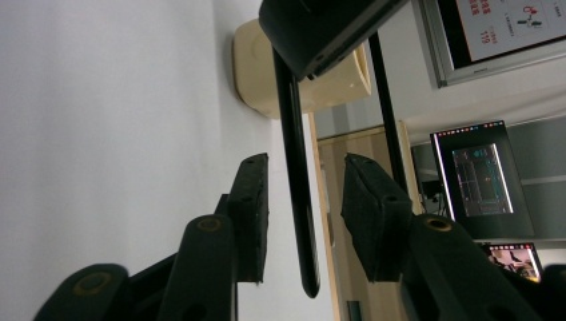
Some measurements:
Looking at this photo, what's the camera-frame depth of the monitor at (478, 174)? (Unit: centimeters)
154.9 cm.
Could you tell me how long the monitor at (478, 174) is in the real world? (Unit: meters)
0.599 m.
